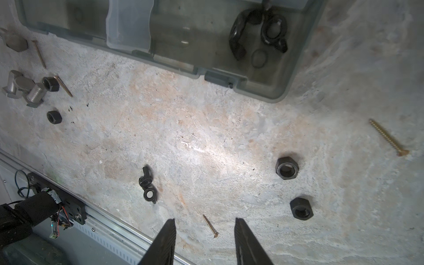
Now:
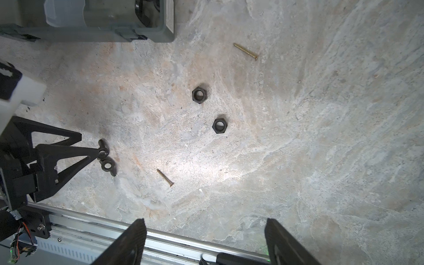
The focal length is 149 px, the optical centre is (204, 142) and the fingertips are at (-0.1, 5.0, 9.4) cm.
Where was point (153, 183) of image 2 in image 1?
[195, 224]
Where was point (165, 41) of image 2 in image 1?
[266, 96]
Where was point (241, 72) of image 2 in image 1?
[363, 160]
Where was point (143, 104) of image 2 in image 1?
[204, 149]
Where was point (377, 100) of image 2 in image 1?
out of view
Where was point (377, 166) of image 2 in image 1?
out of view
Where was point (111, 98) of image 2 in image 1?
[166, 129]
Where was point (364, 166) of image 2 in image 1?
out of view
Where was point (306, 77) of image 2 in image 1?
out of view
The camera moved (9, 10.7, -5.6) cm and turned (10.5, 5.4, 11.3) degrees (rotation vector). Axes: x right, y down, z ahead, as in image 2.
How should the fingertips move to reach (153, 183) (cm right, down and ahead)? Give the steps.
In image 1: (195, 224)
Lens distortion: small
With the camera's turn undone = (195, 224) rotated by (-10.5, -5.4, -11.3) degrees = (200, 266)
Parallax in y = 266 − 183 = 83 px
Pixels from centre = 266 − 142 = 124 px
Depth = (focal length × move down − pixels from centre × move ahead) ÷ parallax = (149 × 10.7 − 124 × (-5.6)) ÷ 83 = (1594.3 − (-694.4)) ÷ 83 = 2288.7 ÷ 83 = 27.6 cm
Right of the camera ≈ -9.4 cm
Down from the camera ≈ 7.0 cm
From the fingertips = (right, down, depth) − fingertips = (-9.4, 7.0, 27.6) − (-0.1, 5.0, 9.4) = (-9.3, 2.0, 18.2) cm
Between the fingers? no
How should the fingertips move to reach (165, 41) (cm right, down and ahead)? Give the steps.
In image 1: (266, 96)
Lens distortion: small
With the camera's turn undone = (266, 96) rotated by (-10.5, -5.4, -11.3) degrees = (241, 116)
Parallax in x = 241 − 165 = 76 px
Pixels from centre = 241 − 204 = 37 px
Depth = (focal length × move right − pixels from centre × move ahead) ÷ parallax = (149 × 9 − 37 × (-5.6)) ÷ 76 = (1341 − (-207.2)) ÷ 76 = 1548.2 ÷ 76 = 20.4 cm
Right of the camera ≈ -5.3 cm
Down from the camera ≈ -13.0 cm
From the fingertips = (right, down, depth) − fingertips = (-5.3, -13.0, 20.4) − (-0.1, 5.0, 9.4) = (-5.2, -18.0, 11.0) cm
Between the fingers? no
